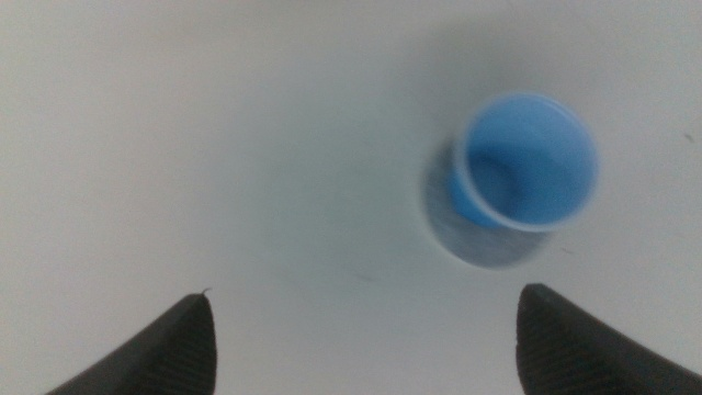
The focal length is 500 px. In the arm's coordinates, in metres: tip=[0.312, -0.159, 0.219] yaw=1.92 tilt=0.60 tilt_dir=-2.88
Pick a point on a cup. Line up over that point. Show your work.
Cup: at (522, 177)
Spot straight below the gripper: (348, 313)
Error right in the image ≈ 0.115 m
Error up in the image ≈ 0.079 m
Image right, in the arm's axes = (cos(yaw), sin(yaw)) = (cos(1.92), sin(1.92)) = (-0.342, 0.940)
Image up, in the arm's axes = (-sin(yaw), cos(yaw)) = (-0.940, -0.342)
Move = error right · image right + error up · image up = 0.115 · (-0.342, 0.940) + 0.079 · (-0.940, -0.342) = (-0.114, 0.081) m
New position = tip + move = (0.312, -0.159) + (-0.114, 0.081) = (0.198, -0.078) m
Length of the move = √((-0.114)² + 0.081²) = 0.140 m
Lined up to begin with (within 0.02 m)? 0.140 ≥ 0.02, so no
